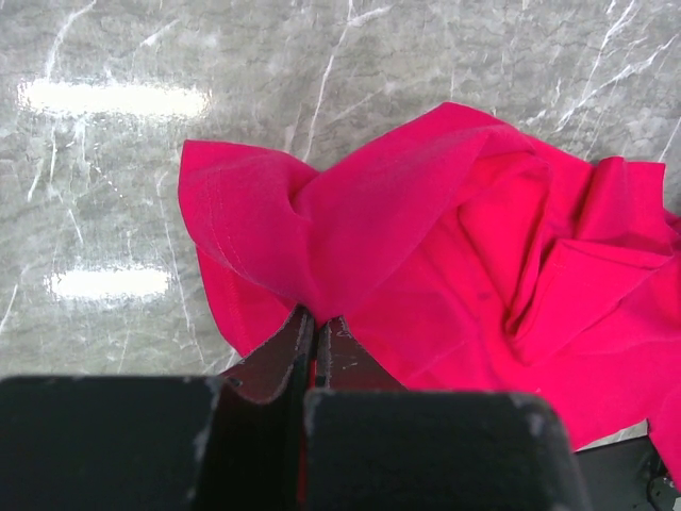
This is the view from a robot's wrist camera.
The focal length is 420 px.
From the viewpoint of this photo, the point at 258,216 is 18 cm away.
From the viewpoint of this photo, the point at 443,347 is 30 cm away.
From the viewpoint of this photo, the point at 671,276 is 36 cm away.
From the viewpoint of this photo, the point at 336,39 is 25 cm away.
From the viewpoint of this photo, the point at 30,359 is 24 cm away.
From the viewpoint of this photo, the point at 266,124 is 25 cm away.
